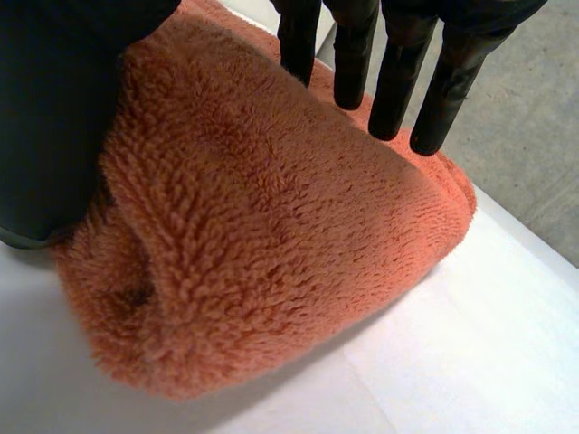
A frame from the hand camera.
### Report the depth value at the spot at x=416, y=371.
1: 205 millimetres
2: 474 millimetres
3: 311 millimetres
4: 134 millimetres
4

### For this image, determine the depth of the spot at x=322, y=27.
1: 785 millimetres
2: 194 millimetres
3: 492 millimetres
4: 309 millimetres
1

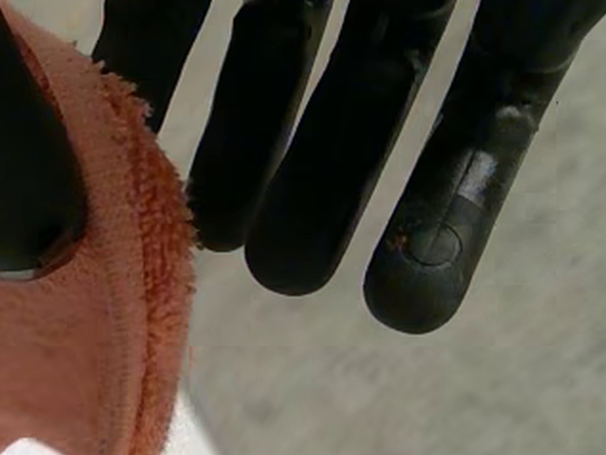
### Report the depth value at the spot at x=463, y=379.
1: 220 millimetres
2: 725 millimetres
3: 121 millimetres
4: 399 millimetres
2

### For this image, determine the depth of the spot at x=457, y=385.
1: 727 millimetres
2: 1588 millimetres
1

